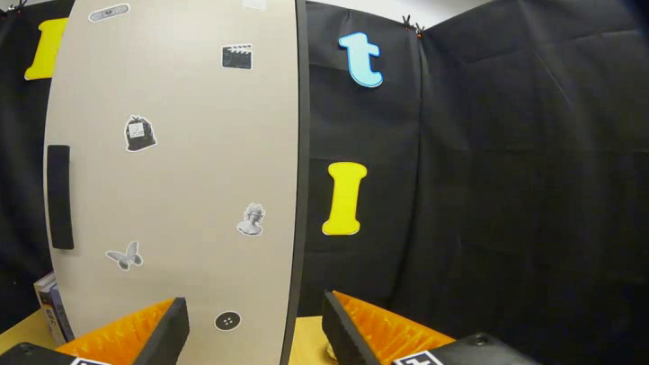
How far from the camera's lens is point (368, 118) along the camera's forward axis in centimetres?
85.8

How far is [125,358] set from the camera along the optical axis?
0.059 meters

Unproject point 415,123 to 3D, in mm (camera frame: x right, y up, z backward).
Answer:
(335, 226, -893)

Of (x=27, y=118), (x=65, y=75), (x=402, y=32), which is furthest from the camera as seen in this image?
(x=402, y=32)

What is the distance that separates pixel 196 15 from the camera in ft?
0.763

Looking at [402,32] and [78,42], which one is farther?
[402,32]

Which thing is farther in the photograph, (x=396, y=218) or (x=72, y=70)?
(x=396, y=218)

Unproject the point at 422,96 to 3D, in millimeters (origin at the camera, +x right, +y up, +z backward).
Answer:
(379, 341, -890)

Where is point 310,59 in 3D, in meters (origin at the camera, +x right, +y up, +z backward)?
(-0.019, 0.440, -0.786)

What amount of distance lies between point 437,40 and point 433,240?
30.71 inches

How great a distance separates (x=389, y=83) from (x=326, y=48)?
0.810ft

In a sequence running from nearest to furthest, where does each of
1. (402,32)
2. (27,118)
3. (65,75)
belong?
(65,75) < (27,118) < (402,32)

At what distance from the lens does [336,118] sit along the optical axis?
0.835 m

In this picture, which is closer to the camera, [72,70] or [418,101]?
[72,70]

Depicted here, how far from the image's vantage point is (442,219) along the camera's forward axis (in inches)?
32.29

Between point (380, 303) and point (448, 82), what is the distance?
0.940m

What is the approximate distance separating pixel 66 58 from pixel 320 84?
730mm

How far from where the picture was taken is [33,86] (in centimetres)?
40.7

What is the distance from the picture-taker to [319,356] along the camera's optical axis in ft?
1.703

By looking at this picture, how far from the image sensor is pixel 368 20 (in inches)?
31.64

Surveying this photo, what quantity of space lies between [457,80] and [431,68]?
0.425 ft

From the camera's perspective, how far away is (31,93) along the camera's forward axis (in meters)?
0.409

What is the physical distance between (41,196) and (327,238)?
100.3cm
